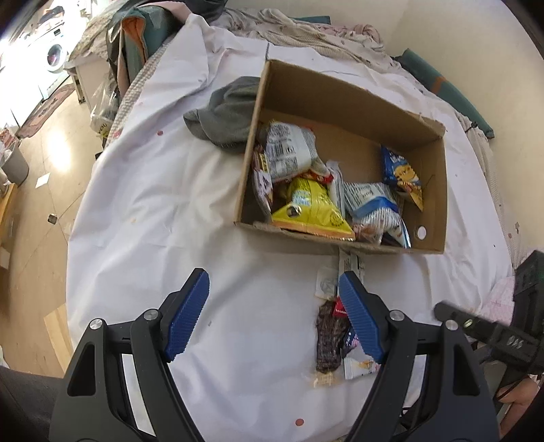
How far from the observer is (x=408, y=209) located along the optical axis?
0.983ft

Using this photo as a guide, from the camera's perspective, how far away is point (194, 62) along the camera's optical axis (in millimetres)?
352

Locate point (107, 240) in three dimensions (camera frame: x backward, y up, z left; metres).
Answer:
(-0.212, -0.029, 0.220)

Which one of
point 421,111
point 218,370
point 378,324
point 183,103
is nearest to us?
point 378,324

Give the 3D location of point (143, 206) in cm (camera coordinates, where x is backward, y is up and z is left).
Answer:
(-23.7, 1.5, 17.0)

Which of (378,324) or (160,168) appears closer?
(378,324)

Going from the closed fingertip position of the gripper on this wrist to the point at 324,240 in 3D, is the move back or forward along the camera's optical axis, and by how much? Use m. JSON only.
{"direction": "forward", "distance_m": 0.053}

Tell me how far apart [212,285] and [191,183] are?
0.140 meters

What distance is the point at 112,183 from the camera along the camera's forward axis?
0.233 m

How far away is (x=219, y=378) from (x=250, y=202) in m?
0.194

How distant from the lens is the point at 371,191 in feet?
0.847

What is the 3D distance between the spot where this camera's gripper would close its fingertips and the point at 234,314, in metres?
0.113

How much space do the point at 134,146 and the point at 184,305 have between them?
0.297 m

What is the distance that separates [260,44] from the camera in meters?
0.551

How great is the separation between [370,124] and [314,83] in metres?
0.116

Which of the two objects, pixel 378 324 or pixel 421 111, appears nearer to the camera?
pixel 378 324

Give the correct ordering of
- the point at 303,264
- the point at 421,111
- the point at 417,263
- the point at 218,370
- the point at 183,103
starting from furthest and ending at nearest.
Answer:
1. the point at 421,111
2. the point at 183,103
3. the point at 417,263
4. the point at 303,264
5. the point at 218,370

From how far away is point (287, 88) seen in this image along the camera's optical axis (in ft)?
0.748

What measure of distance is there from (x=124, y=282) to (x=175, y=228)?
91 mm

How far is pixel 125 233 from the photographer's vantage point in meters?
0.217

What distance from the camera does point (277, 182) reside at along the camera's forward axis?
9.06 inches

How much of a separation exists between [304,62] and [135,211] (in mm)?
675

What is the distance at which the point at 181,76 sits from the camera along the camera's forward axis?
33.4 centimetres

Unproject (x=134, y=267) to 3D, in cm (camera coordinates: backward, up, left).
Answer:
(-19.5, -5.6, 15.8)

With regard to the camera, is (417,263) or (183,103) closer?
(417,263)

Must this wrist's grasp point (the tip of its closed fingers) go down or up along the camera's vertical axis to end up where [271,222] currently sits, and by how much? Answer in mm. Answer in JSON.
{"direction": "up", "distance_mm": 31}

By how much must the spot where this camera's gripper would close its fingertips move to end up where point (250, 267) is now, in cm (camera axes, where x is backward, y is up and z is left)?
(-10.5, -2.2, 2.6)
